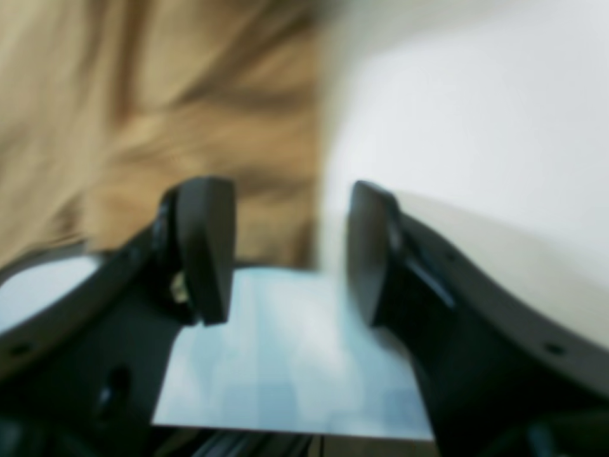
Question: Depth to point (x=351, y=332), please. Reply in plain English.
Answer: From the lens, point (x=351, y=332) is about 0.126 metres away.

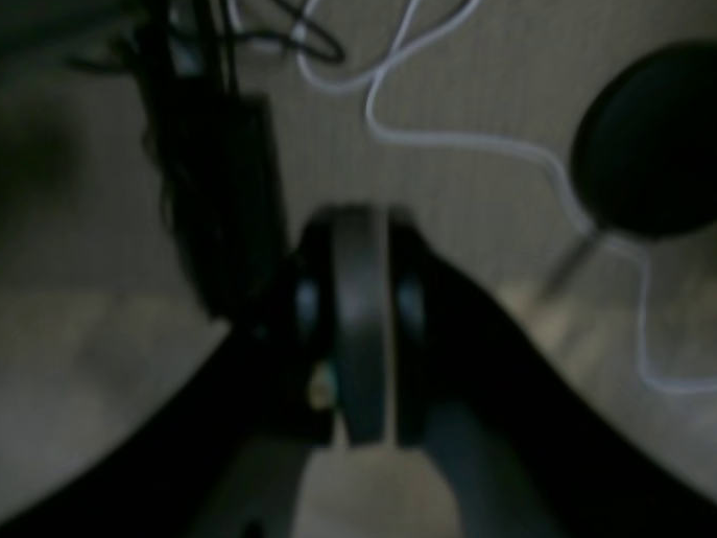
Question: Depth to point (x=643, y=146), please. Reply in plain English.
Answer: From the lens, point (x=643, y=146) is about 0.669 metres away.

